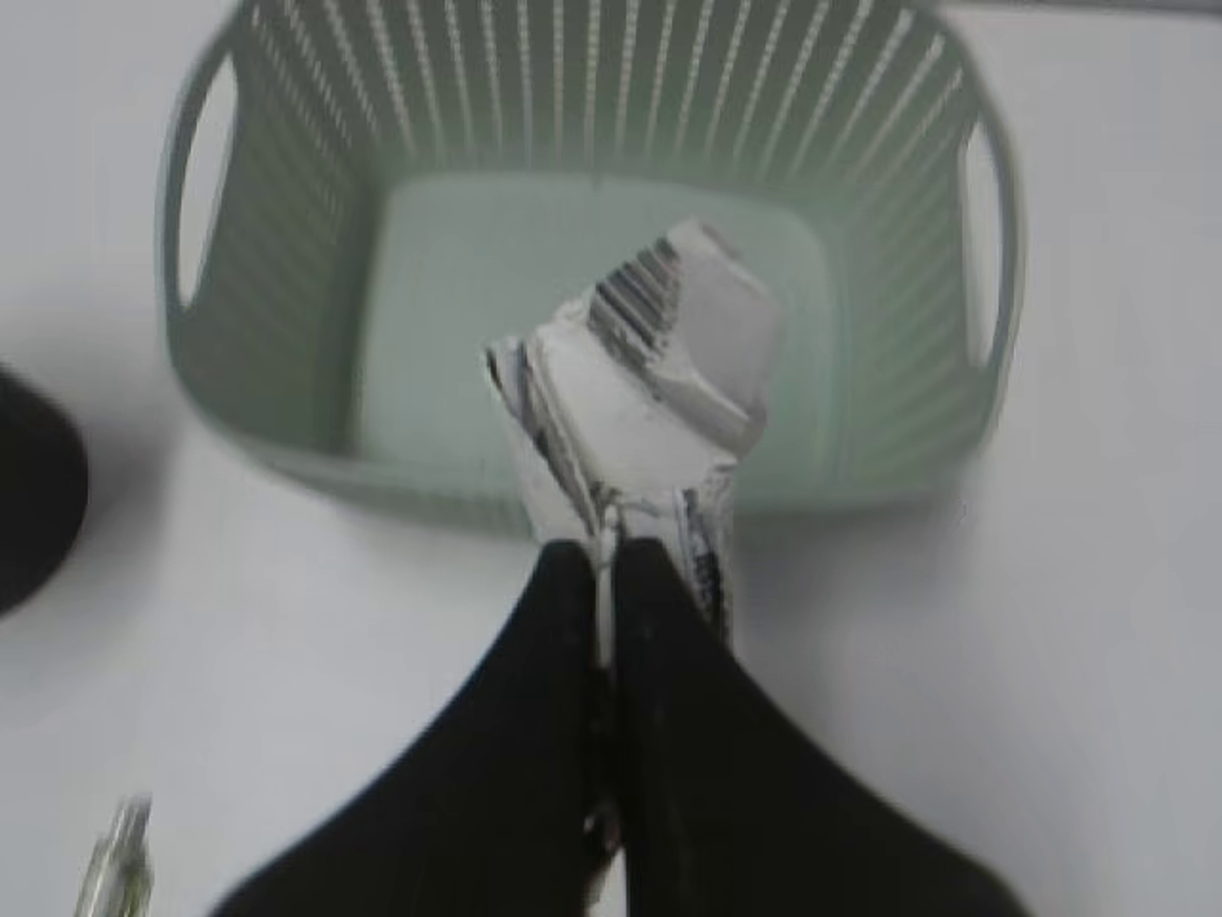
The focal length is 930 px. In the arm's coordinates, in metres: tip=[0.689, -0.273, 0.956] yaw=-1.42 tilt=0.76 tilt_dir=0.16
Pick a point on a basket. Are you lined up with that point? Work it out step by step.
Basket: pixel (447, 163)
Going straight down, the gripper lands at: (598, 696)
Gap right in the image ≈ -0.051 m
Gap up in the image ≈ 0.177 m
Image right, in the arm's axes = (cos(yaw), sin(yaw)) = (cos(-1.42), sin(-1.42)) = (0.150, -0.989)
Image up, in the arm's axes = (-sin(yaw), cos(yaw)) = (0.989, 0.150)
Move = gap right × image right + gap up × image up = -0.051 × (0.150, -0.989) + 0.177 × (0.989, 0.150) = (0.167, 0.077) m
Goal = tip + move = (0.689, -0.273) + (0.167, 0.077) = (0.856, -0.196) m
Distance to move = √(0.167² + 0.077²) = 0.184 m
Lined up (within 0.02 m)? 0.184 ≥ 0.02, so no
